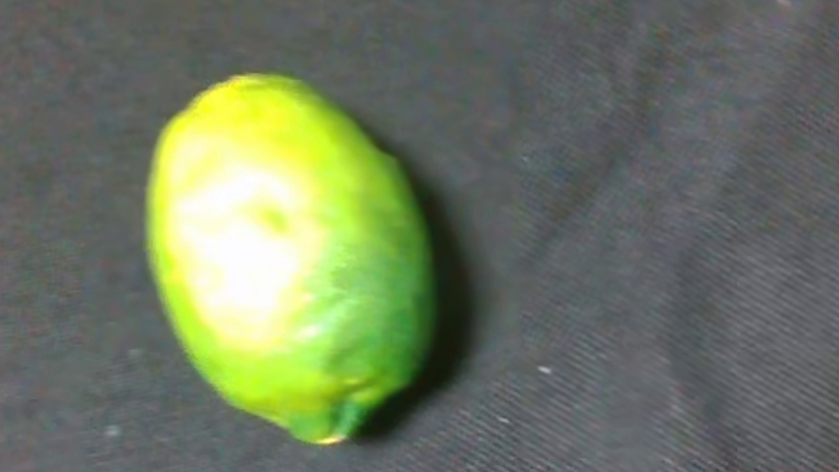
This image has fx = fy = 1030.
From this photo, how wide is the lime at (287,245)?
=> 8.0 centimetres wide.
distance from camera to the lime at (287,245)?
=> About 21.5 centimetres from the camera.
